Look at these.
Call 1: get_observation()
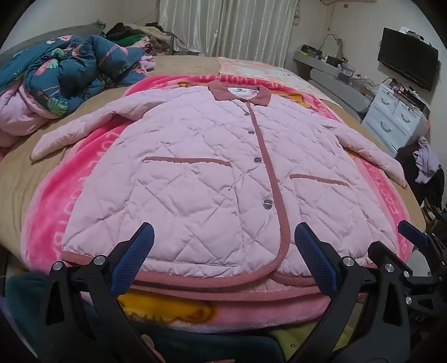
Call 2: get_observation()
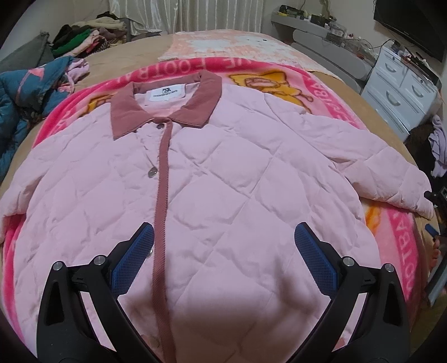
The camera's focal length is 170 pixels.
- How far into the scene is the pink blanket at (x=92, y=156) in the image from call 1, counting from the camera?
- It's roughly 293 millimetres from the lens.
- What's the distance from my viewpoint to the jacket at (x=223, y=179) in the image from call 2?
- Roughly 203 millimetres from the viewpoint.
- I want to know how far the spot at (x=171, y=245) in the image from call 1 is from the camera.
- I'd estimate 174 millimetres.
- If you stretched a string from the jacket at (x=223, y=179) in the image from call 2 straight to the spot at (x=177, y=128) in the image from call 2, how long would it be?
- Just about 118 millimetres.
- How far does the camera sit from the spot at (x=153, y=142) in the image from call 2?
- Around 235 millimetres.
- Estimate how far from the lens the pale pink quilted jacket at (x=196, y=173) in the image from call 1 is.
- Close to 248 millimetres.
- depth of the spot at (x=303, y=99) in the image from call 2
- Approximately 360 millimetres.
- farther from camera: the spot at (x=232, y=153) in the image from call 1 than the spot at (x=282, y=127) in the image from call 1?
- nope
